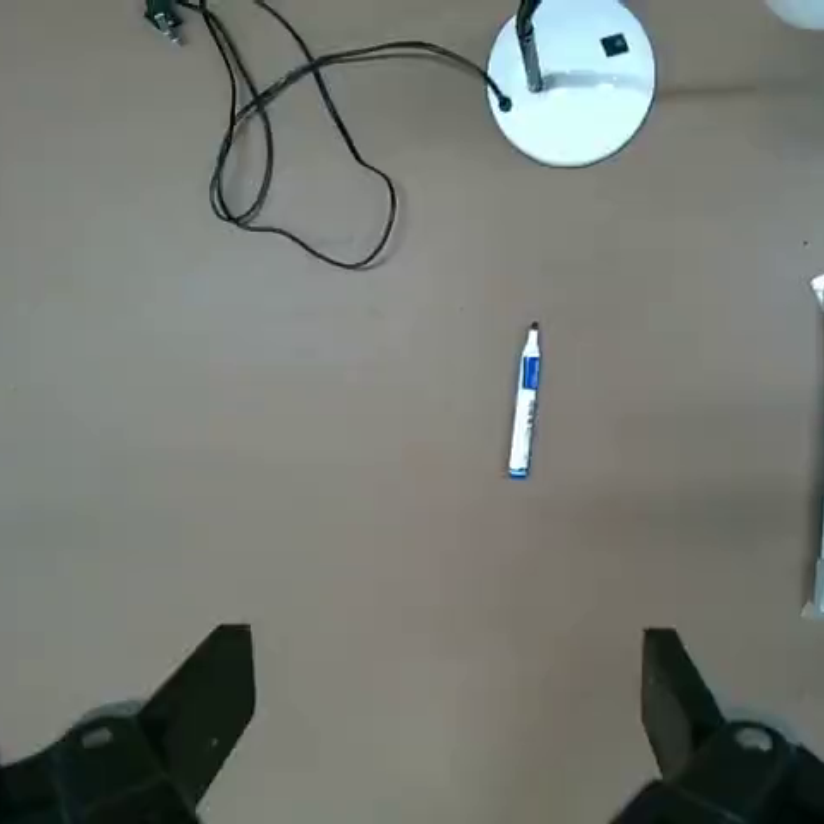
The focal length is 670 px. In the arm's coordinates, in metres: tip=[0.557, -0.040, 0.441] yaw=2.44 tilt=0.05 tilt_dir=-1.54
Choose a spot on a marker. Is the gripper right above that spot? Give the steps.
Marker: at (531, 352)
Going straight down, the gripper lands at: (502, 433)
Offset right in the image ≈ 0.025 m
Offset up in the image ≈ 0.071 m
Image right, in the arm's axes = (cos(yaw), sin(yaw)) = (cos(2.44), sin(2.44)) = (-0.764, 0.645)
Image up, in the arm's axes = (-sin(yaw), cos(yaw)) = (-0.645, -0.764)
Move = offset right · image right + offset up · image up = 0.025 · (-0.764, 0.645) + 0.071 · (-0.645, -0.764) = (-0.065, -0.038) m
Target = tip + move = (0.557, -0.040) + (-0.065, -0.038) = (0.492, -0.078) m
Distance to move = √((-0.065)² + (-0.038)²) = 0.075 m
Lined up (within 0.02 m)? 0.075 ≥ 0.02, so no
